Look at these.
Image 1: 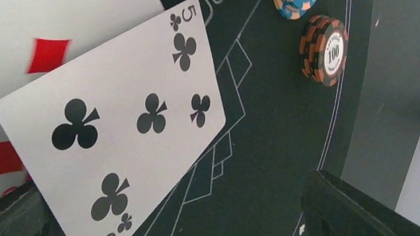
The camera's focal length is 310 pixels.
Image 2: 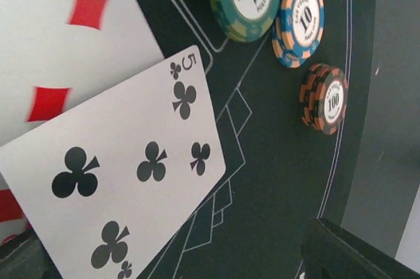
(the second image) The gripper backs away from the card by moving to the right.
